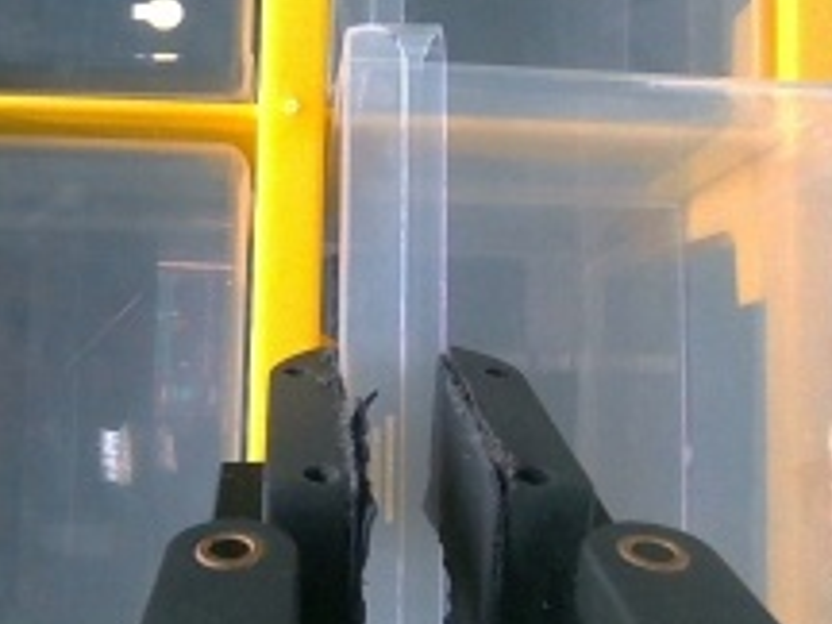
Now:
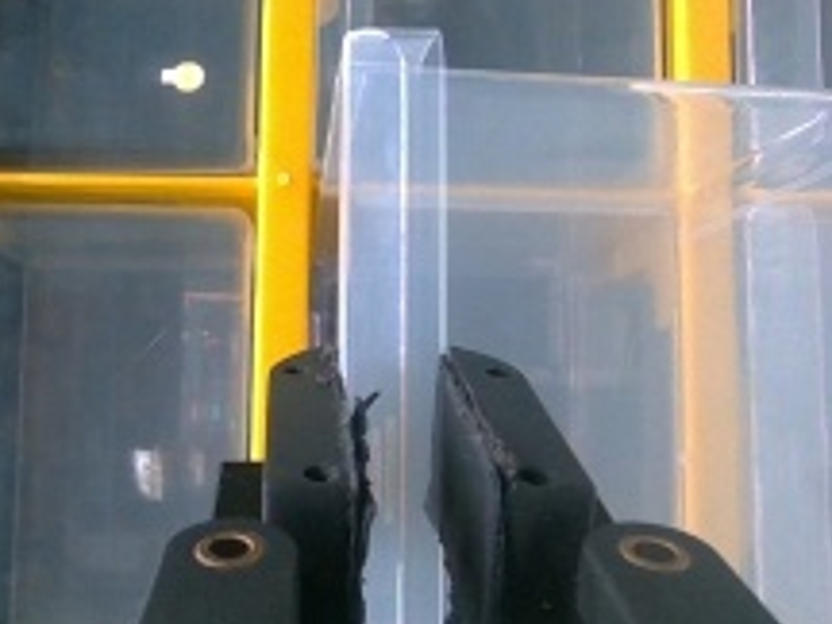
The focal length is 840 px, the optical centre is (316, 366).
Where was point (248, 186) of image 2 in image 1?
[245, 116]
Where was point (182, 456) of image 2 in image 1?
[159, 455]
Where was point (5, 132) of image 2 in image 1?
out of view
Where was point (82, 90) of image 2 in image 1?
out of view
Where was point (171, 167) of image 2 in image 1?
[147, 90]
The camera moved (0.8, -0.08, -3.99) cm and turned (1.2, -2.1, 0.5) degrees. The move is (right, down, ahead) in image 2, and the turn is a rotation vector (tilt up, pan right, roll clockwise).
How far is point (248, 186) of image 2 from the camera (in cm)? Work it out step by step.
Same point in image 1: (245, 116)
Lens distortion: small
With the camera's turn undone = (245, 116) rotated by (-1.2, 2.1, -0.5) degrees = (274, 136)
Disparity in y = 136 - 186 = -50 px
Pixels from centre = 136 - 366 = -230 px
Depth = (focal length × move down - pixels from centre × move ahead) / disparity = (840 × (-0.08) - (-230) × (-3.99)) / (-50) = (-67.2 - 917.7) / (-50) = -984.9 / (-50) = 19.7 cm
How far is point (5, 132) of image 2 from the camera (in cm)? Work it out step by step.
Same point in image 1: out of view, so can't triangulate
Depth by eye ≈ 19.7 cm
